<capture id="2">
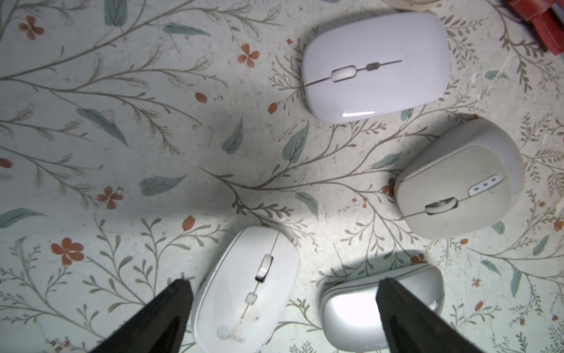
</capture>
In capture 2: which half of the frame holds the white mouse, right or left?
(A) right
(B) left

A

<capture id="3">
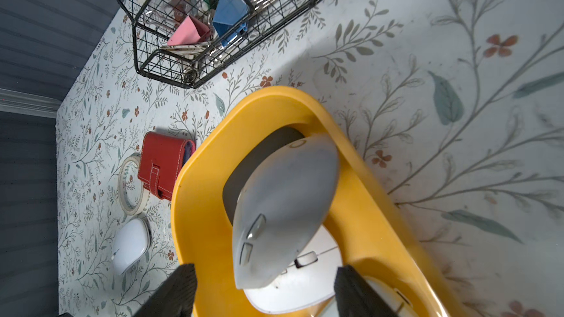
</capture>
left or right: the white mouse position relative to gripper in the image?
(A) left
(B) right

A

